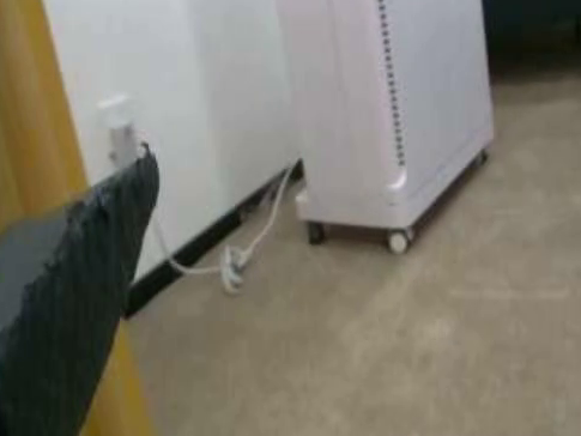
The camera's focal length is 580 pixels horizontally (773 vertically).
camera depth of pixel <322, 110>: 1.29 m
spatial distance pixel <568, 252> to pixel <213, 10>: 1.04 m
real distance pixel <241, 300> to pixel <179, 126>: 0.43 m
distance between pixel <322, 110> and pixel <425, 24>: 0.27 m
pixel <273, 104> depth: 1.82 m
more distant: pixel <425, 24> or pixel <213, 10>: pixel <213, 10>
